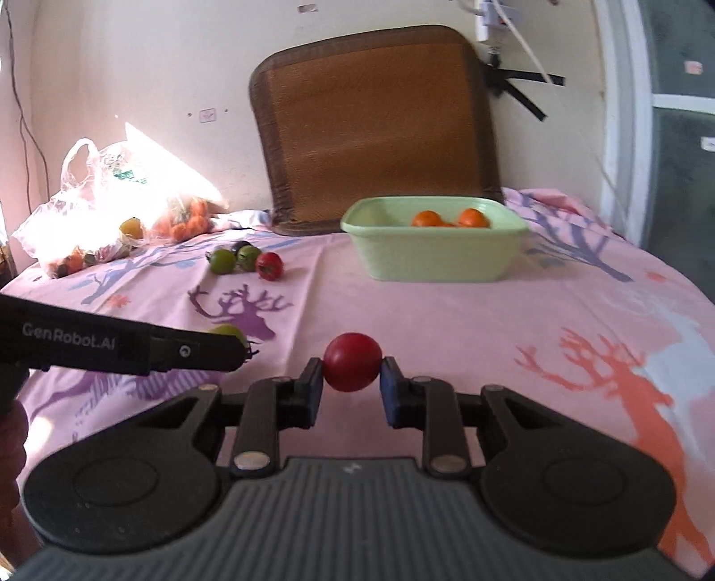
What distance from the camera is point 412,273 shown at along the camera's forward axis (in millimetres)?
294

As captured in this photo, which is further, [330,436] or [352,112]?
[352,112]

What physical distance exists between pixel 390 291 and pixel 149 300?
0.242 metres

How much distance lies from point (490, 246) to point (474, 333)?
8.6 centimetres

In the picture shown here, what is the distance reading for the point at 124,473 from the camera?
4.4 centimetres

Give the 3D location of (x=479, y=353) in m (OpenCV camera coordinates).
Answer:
(0.083, 0.042, 0.201)

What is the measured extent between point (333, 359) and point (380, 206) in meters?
0.314

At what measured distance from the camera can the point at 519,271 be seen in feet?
0.994

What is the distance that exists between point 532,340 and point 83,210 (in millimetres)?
674

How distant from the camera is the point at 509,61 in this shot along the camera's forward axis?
42.9 cm

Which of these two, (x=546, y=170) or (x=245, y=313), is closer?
(x=245, y=313)

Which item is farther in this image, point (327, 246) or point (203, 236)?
point (203, 236)

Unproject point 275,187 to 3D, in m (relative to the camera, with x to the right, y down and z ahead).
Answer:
(-0.131, -0.175, 0.553)

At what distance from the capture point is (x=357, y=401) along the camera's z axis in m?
0.175

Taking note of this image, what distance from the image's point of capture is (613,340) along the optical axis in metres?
0.189

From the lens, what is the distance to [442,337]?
220 mm

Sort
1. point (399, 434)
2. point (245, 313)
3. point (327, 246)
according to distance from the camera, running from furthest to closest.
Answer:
point (327, 246), point (245, 313), point (399, 434)

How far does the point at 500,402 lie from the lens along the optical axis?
0.078 m

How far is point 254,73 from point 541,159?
1.730 ft

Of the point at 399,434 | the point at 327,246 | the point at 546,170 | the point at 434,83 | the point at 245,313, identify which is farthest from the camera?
the point at 546,170

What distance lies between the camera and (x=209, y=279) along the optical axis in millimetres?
329

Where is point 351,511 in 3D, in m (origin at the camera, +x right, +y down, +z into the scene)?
(0.000, 0.036, 0.045)
